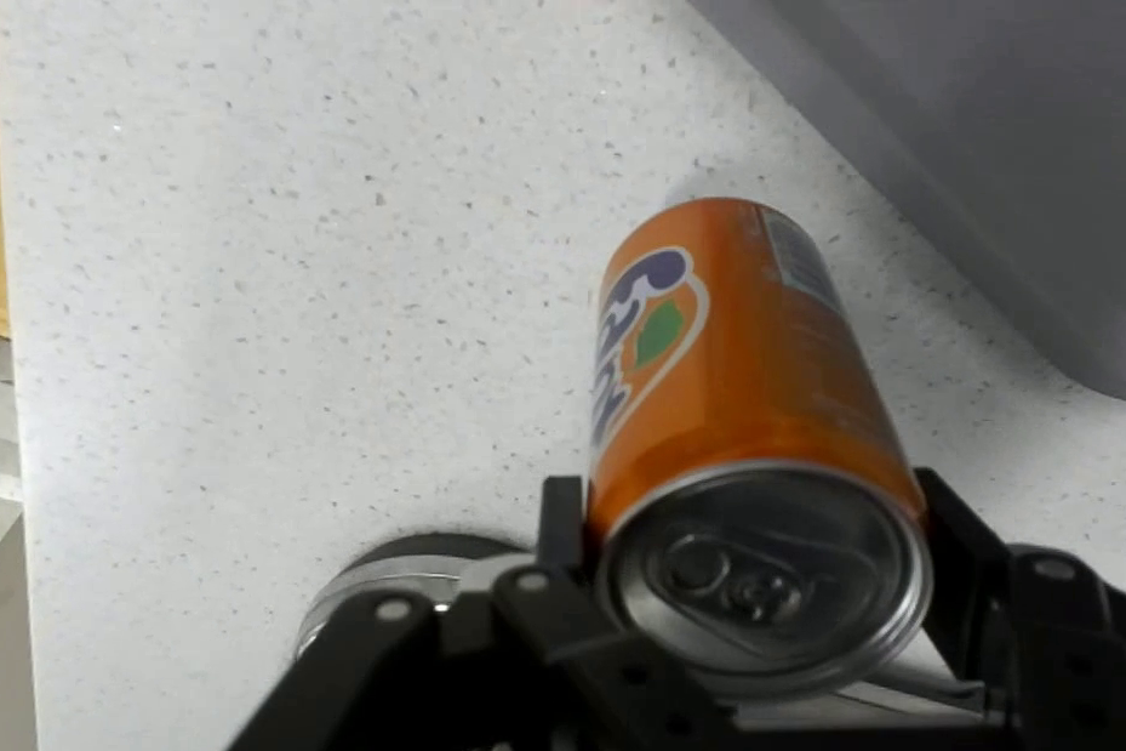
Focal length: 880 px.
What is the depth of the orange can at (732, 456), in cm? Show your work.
True size ≈ 5.5 cm
Edge pixels: (588, 518), (878, 394)
Apparent size = sqrt((878 - 588)^2 + (518 - 394)^2) = 315 px
Depth = focal length * true size / apparent size = 880 * 5.5 / 315 = 15.4 cm
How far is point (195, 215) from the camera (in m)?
0.270
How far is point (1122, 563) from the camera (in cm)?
33.3
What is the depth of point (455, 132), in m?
0.247
